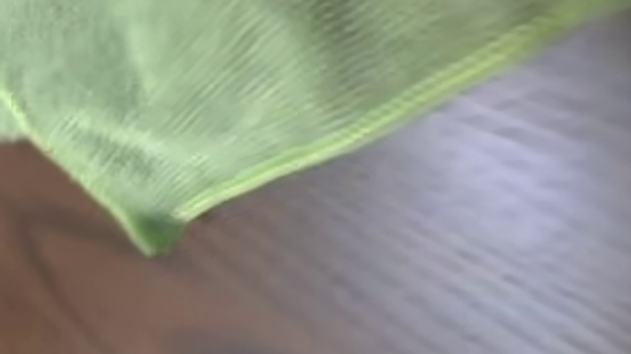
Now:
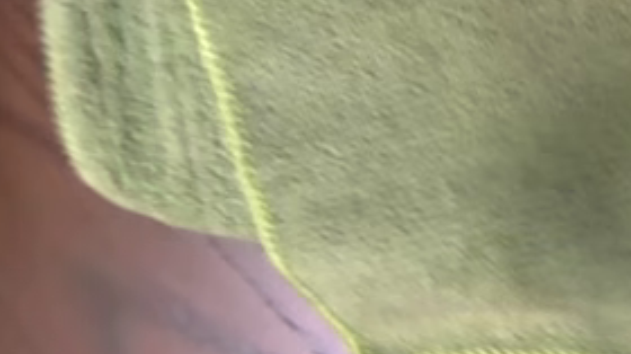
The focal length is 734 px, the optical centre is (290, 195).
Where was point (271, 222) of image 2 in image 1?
[24, 112]
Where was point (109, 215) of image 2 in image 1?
out of view
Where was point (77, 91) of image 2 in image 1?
out of view
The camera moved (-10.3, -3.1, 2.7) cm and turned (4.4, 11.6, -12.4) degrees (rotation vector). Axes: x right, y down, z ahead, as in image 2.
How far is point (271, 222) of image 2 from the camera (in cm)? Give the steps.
Same point in image 1: (24, 112)
Lens distortion: small
Without the rotation = (24, 112) rotated by (-4.4, -11.6, 12.4) degrees = (-134, 86)
Parallax in x = -134 - 271 = -405 px
Pixels from centre = -134 - 290 = -424 px
Depth = (focal length * move right - pixels from centre * move ahead) / parallax = (734 * (-10.3) - (-424) * 2.7) / (-405) = (-7560.2 - (-1144.8)) / (-405) = -6415.4 / (-405) = 15.8 cm
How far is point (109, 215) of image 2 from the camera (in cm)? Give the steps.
Same point in image 1: out of view, so can't triangulate
Estimated depth ~ 22.1 cm
